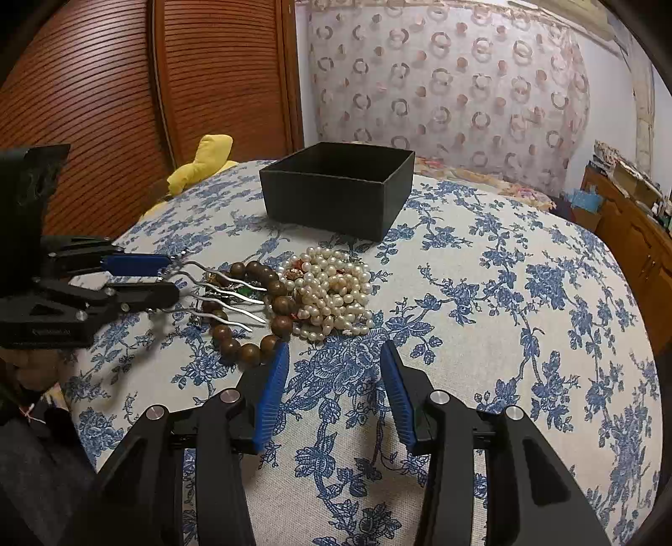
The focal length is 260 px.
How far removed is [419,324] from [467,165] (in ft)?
6.84

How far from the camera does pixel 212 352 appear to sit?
0.490 feet

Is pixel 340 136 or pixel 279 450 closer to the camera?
pixel 279 450

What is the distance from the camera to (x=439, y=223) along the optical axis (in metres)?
0.25

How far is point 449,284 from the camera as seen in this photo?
0.18 meters

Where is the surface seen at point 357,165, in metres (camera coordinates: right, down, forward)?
(0.029, -0.149, 0.303)

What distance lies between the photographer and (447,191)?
309mm

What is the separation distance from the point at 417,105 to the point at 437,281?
6.677 feet

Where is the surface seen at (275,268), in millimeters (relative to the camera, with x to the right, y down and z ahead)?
(-48, -12, 208)

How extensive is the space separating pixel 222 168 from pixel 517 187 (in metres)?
1.35

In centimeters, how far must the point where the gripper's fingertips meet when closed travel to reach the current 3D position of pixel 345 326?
2.7

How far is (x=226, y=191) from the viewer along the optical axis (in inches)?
13.88

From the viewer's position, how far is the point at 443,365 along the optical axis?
0.444 feet

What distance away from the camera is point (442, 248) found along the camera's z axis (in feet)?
0.71

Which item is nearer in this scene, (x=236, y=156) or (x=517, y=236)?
(x=517, y=236)

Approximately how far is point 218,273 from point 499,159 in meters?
2.14

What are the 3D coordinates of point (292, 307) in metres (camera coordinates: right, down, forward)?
(-0.027, 0.015, 0.164)

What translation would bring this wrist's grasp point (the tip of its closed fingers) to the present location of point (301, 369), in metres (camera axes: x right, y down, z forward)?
(-0.020, 0.012, 0.011)

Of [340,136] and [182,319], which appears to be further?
[340,136]

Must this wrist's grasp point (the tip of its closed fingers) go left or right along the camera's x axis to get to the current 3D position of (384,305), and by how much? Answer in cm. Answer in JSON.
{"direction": "right", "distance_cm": 3.2}

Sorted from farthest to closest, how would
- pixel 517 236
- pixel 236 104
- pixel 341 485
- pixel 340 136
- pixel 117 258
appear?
pixel 340 136
pixel 236 104
pixel 517 236
pixel 117 258
pixel 341 485

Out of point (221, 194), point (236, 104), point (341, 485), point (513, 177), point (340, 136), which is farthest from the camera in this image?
point (340, 136)

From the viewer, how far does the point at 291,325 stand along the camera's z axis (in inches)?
6.18

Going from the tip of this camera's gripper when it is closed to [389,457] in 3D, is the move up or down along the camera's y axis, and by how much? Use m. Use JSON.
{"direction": "down", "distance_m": 0.046}

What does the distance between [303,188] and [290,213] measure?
0.04 metres

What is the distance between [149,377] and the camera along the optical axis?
5.25 inches

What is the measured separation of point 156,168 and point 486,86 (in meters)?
2.09
